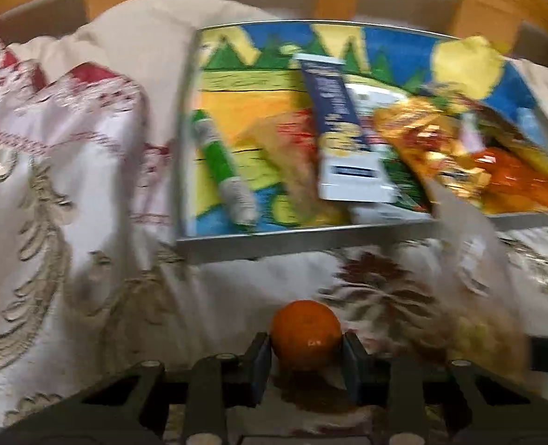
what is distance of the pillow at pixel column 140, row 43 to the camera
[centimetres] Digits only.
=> 27.5
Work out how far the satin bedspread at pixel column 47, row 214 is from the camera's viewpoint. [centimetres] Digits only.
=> 15.8
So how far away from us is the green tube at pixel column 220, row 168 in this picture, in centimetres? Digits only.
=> 21.7
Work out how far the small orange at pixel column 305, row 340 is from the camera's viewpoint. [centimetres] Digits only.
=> 13.8
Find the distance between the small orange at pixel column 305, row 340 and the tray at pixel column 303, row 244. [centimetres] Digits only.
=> 8.0
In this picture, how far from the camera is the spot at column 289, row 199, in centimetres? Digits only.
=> 23.9
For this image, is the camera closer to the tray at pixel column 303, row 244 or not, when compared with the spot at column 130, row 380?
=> No.
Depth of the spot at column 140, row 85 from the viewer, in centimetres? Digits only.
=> 24.5
